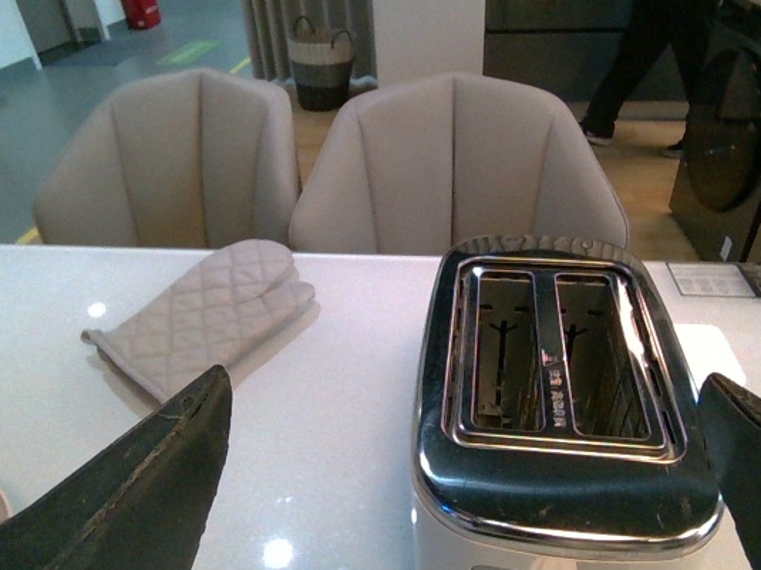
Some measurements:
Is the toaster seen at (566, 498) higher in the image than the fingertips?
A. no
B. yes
A. no
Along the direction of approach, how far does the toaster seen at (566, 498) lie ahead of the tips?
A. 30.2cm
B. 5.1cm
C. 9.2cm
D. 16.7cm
C. 9.2cm
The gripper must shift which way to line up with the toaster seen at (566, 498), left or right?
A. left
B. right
B. right
